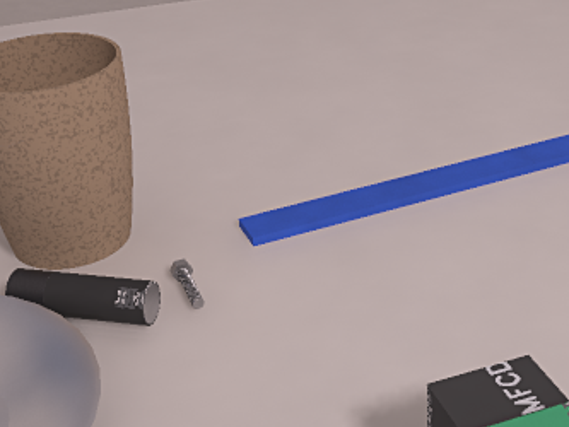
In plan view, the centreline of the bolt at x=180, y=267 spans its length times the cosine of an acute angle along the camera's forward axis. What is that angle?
17°
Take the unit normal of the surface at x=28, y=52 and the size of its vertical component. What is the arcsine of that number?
0°
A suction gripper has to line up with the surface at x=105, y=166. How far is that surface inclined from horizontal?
85°
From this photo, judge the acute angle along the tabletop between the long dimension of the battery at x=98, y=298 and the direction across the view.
16°
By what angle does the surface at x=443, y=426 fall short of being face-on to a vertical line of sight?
89°
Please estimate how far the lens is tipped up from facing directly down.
60°
